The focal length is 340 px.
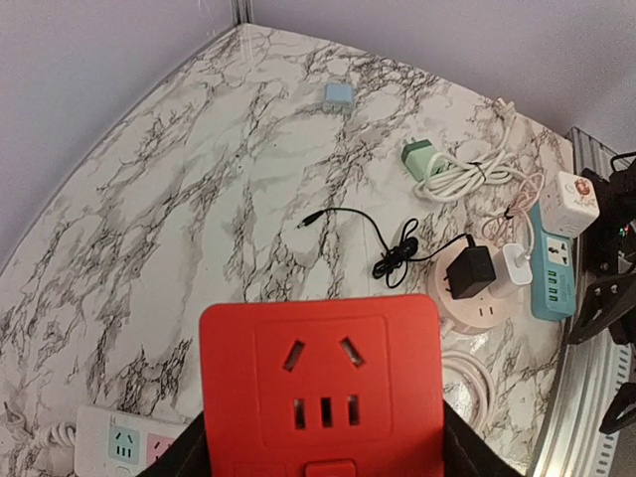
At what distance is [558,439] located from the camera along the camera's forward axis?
269 mm

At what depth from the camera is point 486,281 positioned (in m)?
0.27

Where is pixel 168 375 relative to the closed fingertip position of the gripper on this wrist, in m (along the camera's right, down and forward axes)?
(-0.158, 0.077, 0.203)

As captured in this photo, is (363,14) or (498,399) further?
(363,14)

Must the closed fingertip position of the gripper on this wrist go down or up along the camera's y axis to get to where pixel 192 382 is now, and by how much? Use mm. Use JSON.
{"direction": "down", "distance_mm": 81}

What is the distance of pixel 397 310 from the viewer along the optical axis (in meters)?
0.08

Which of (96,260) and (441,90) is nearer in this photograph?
(96,260)

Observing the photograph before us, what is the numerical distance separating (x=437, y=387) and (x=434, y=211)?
34.4 cm

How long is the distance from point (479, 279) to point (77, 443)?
1.359 ft

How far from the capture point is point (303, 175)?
1.342 ft

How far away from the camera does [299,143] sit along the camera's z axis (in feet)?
1.42

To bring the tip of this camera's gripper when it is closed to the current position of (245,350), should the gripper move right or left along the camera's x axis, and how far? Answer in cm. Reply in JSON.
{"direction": "left", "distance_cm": 1.9}

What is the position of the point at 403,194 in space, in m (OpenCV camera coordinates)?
(0.098, -0.063, 0.402)

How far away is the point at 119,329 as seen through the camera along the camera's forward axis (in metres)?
0.31

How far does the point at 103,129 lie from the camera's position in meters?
0.45

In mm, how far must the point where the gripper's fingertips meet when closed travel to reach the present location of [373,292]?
257

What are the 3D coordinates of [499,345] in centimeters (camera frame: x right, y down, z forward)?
(19.0, 10.8, 32.1)

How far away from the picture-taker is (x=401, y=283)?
35.0 cm

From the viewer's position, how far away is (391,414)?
7.3cm

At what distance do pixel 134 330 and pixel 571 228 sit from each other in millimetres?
512

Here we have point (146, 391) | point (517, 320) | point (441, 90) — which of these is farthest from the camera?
point (441, 90)

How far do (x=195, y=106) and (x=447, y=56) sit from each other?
0.45m

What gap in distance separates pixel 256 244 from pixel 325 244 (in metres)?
0.07

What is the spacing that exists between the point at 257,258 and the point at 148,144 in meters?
0.26

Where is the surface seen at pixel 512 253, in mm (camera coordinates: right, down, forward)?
(182, 8, 290)

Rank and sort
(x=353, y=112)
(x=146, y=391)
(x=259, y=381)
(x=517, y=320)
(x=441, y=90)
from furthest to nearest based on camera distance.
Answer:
1. (x=441, y=90)
2. (x=353, y=112)
3. (x=517, y=320)
4. (x=146, y=391)
5. (x=259, y=381)

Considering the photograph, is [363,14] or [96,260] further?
[363,14]
